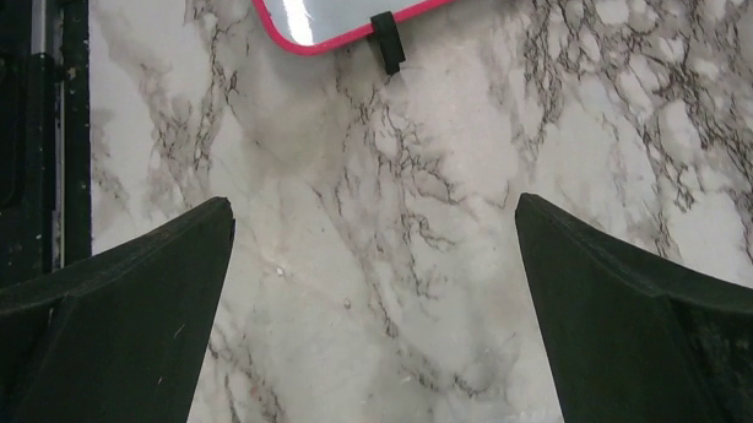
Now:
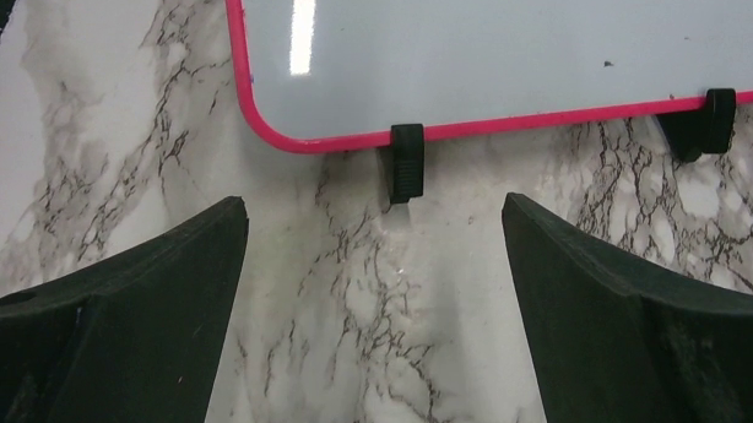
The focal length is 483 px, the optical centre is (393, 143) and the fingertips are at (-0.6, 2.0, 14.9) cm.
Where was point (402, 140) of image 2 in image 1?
[380, 27]
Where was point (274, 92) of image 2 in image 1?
[286, 18]
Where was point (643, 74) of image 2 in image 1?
out of view
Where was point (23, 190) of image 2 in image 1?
[145, 138]
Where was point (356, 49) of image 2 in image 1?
out of view
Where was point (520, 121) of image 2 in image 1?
out of view
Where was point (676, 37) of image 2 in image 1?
out of view
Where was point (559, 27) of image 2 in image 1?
out of view
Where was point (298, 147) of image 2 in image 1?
[313, 50]
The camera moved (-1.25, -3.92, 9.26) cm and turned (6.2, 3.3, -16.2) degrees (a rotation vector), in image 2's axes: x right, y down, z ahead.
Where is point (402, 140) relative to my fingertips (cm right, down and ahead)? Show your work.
Same point in image 1: (380, 27)
Lens distortion: small
Corrected for the turn = (380, 27) rotated by (-6.2, -3.3, 16.2) degrees = (378, 77)
Parallax in y = 77 - 140 = -63 px
Pixels from centre = 77 - 143 = -66 px
Depth = (focal length * move down - pixels from centre * move ahead) / parallax = (483 * (-3.92) - (-66) * 9.26) / (-63) = (-1893.36 - (-611.16)) / (-63) = -1282.2 / (-63) = 20.4 cm
Right of the camera = (x - centre x) * depth / focal length = (402 - 393) * 20.4 / 483 = 0.4 cm
Down from the camera = (y - centre y) * depth / focal length = (140 - 143) * 20.4 / 483 = -0.1 cm
Offset = (right, down, depth) - fingertips = (0.4, -0.1, 20.4) - (-0.6, 2.0, 14.9) = (1.0, -2.1, 5.5) cm
Would closing now pinch that exact spot? no
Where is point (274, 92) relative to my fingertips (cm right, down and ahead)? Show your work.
Same point in image 1: (286, 18)
Lens distortion: small
Corrected for the turn = (286, 18) rotated by (-6.2, -3.3, 16.2) degrees = (291, 42)
Parallax in y = 42 - 92 = -50 px
Pixels from centre = 42 - 143 = -101 px
Depth = (focal length * move down - pixels from centre * move ahead) / parallax = (483 * (-3.92) - (-101) * 9.26) / (-50) = (-1893.36 - (-935.26)) / (-50) = -958.1 / (-50) = 19.2 cm
Right of the camera = (x - centre x) * depth / focal length = (274 - 393) * 19.2 / 483 = -4.7 cm
Down from the camera = (y - centre y) * depth / focal length = (92 - 143) * 19.2 / 483 = -2.0 cm
Offset = (right, down, depth) - fingertips = (-4.7, -2.0, 19.2) - (-0.6, 2.0, 14.9) = (-4.1, -4.0, 4.3) cm
Would closing now pinch that exact spot? no
